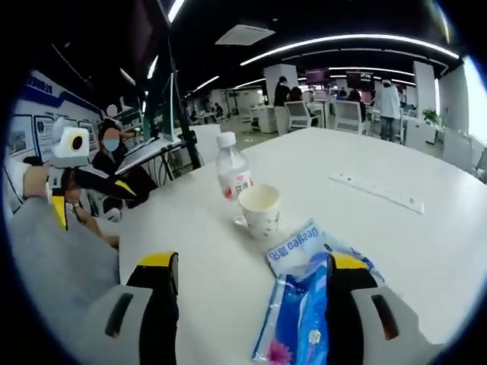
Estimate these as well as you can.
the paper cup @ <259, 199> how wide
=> 5.5 centimetres.
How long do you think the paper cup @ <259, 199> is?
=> 9.4 centimetres.
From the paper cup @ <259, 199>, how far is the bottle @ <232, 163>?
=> 7.4 centimetres.
